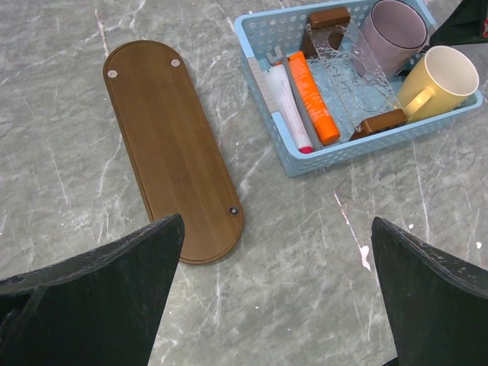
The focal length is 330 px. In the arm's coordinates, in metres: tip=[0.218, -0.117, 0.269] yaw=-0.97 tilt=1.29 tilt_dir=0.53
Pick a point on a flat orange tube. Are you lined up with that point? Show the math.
Flat orange tube: at (313, 98)
Going straight down, the gripper lands at: (236, 283)
Gap right in the image ≈ 0.088 m
Gap up in the image ≈ 0.247 m
Image right, in the arm's axes = (cos(yaw), sin(yaw)) = (cos(-0.97), sin(-0.97)) = (0.565, -0.825)
Image up, in the arm's axes = (-sin(yaw), cos(yaw)) = (0.825, 0.565)
Move = gap right × image right + gap up × image up = 0.088 × (0.565, -0.825) + 0.247 × (0.825, 0.565) = (0.253, 0.067) m
Goal = tip + move = (0.218, -0.117) + (0.253, 0.067) = (0.471, -0.050) m
Length of the move = √(0.253² + 0.067²) = 0.262 m
Lined up (within 0.02 m)? 0.262 ≥ 0.02, so no
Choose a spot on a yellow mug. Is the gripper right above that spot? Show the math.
Yellow mug: at (443, 76)
Going straight down, the gripper lands at: (236, 283)
Gap right in the image ≈ 0.251 m
Gap up in the image ≈ 0.266 m
Image right, in the arm's axes = (cos(yaw), sin(yaw)) = (cos(-0.97), sin(-0.97)) = (0.565, -0.825)
Image up, in the arm's axes = (-sin(yaw), cos(yaw)) = (0.825, 0.565)
Move = gap right × image right + gap up × image up = 0.251 × (0.565, -0.825) + 0.266 × (0.825, 0.565) = (0.361, -0.057) m
Goal = tip + move = (0.218, -0.117) + (0.361, -0.057) = (0.579, -0.174) m
Length of the move = √(0.361² + (-0.057)²) = 0.365 m
Lined up (within 0.02 m)? 0.365 ≥ 0.02, so no
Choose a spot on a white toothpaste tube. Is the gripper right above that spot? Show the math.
White toothpaste tube: at (289, 107)
Going straight down, the gripper lands at: (236, 283)
Gap right in the image ≈ 0.054 m
Gap up in the image ≈ 0.231 m
Image right, in the arm's axes = (cos(yaw), sin(yaw)) = (cos(-0.97), sin(-0.97)) = (0.565, -0.825)
Image up, in the arm's axes = (-sin(yaw), cos(yaw)) = (0.825, 0.565)
Move = gap right × image right + gap up × image up = 0.054 × (0.565, -0.825) + 0.231 × (0.825, 0.565) = (0.221, 0.086) m
Goal = tip + move = (0.218, -0.117) + (0.221, 0.086) = (0.439, -0.031) m
Length of the move = √(0.221² + 0.086²) = 0.237 m
Lined up (within 0.02 m)? 0.237 ≥ 0.02, so no
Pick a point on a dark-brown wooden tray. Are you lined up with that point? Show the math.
Dark-brown wooden tray: at (167, 140)
Going straight down, the gripper lands at: (236, 283)
Gap right in the image ≈ -0.096 m
Gap up in the image ≈ 0.160 m
Image right, in the arm's axes = (cos(yaw), sin(yaw)) = (cos(-0.97), sin(-0.97)) = (0.565, -0.825)
Image up, in the arm's axes = (-sin(yaw), cos(yaw)) = (0.825, 0.565)
Move = gap right × image right + gap up × image up = -0.096 × (0.565, -0.825) + 0.160 × (0.825, 0.565) = (0.078, 0.170) m
Goal = tip + move = (0.218, -0.117) + (0.078, 0.170) = (0.296, 0.053) m
Length of the move = √(0.078² + 0.170²) = 0.187 m
Lined up (within 0.02 m)? 0.187 ≥ 0.02, so no
